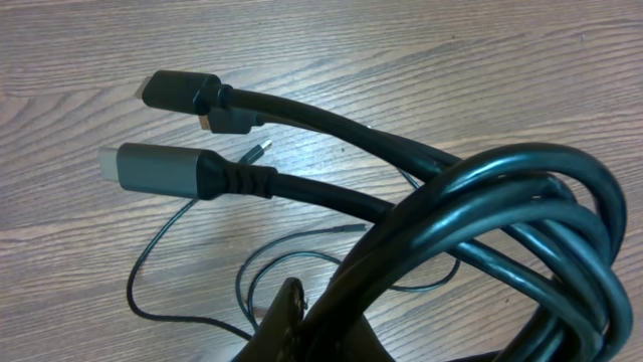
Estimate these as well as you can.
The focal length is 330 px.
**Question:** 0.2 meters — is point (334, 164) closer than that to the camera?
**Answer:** no

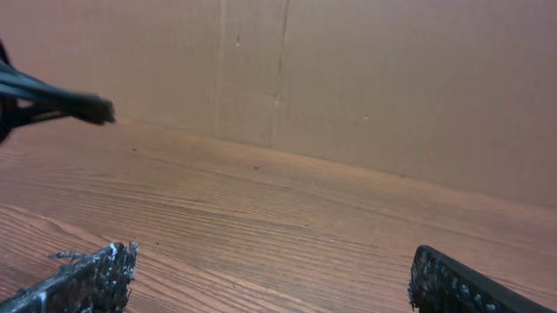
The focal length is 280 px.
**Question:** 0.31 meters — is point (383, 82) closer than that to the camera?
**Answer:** no

